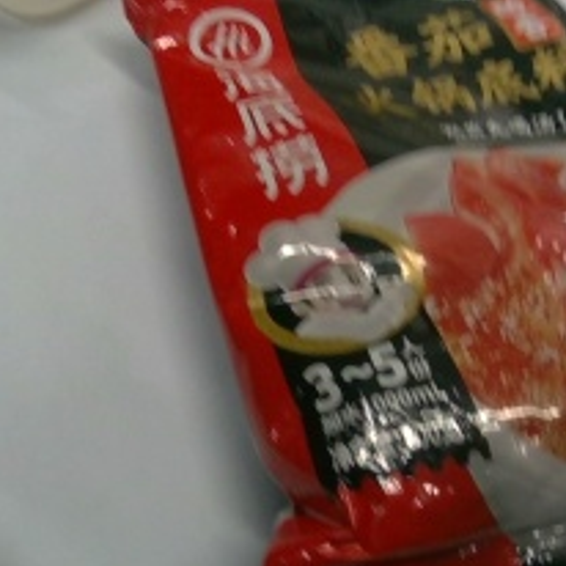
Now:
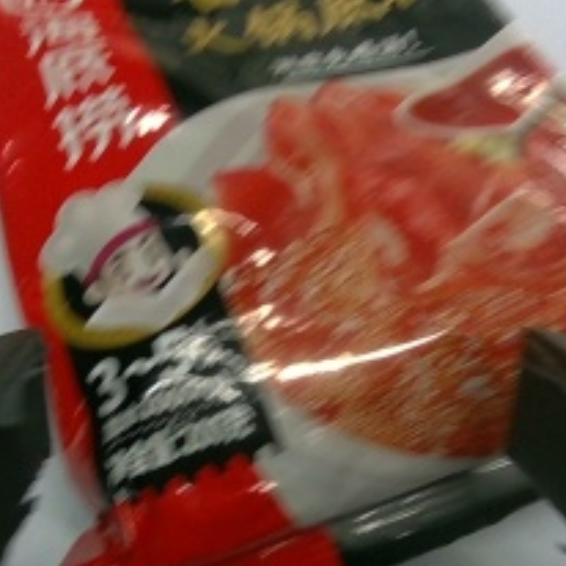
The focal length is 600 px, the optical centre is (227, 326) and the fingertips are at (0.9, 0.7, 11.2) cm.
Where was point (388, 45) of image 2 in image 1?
[540, 121]
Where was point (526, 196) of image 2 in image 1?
out of view
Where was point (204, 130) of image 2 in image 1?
[389, 178]
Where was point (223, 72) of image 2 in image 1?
[399, 132]
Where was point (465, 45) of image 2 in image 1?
out of view
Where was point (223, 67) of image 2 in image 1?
[398, 127]
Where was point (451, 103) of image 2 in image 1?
out of view
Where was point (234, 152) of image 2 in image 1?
[419, 200]
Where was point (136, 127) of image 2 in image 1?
[325, 171]
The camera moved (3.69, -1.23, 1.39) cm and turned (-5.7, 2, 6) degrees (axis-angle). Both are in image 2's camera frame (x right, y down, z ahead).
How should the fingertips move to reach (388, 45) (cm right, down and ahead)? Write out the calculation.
Match in image 1: (540, 121)
Lens distortion: small
With the camera's turn undone = (540, 121) rotated by (5.7, -2, -6) degrees = (500, 24)
Parallax in x = 500 - 388 = 112 px
Pixels from centre = 500 - 227 = 273 px
Depth = (focal length * move right - pixels from centre * move ahead) / parallax = (600 * 3.69 - 273 * 1.39) / 112 = (2214 - 379.47) / 112 = 1834.53 / 112 = 16.4 cm
Right of the camera = (x - centre x) * depth / focal length = (388 - 227) * 16.4 / 600 = 4.4 cm
Down from the camera = (y - centre y) * depth / focal length = (45 - 326) * 16.4 / 600 = -7.7 cm
From the fingertips = (right, down, depth) - fingertips = (4.4, -7.7, 16.4) - (0.9, 0.7, 11.2) = (3.5, -8.4, 5.2) cm
Between the fingers? no
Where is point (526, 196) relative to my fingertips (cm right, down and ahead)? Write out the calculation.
Match in image 1: out of view, so can't triangulate
Depth ≈ 12.0 cm
Right of the camera = (x - centre x) * depth / focal length = (526 - 227) * 12.0 / 600 = 6.0 cm
Down from the camera = (y - centre y) * depth / focal length = (196 - 326) * 12.0 / 600 = -2.6 cm
From the fingertips = (right, down, depth) - fingertips = (6.0, -2.6, 12.0) - (0.9, 0.7, 11.2) = (5.1, -3.3, 0.8) cm
Between the fingers? no
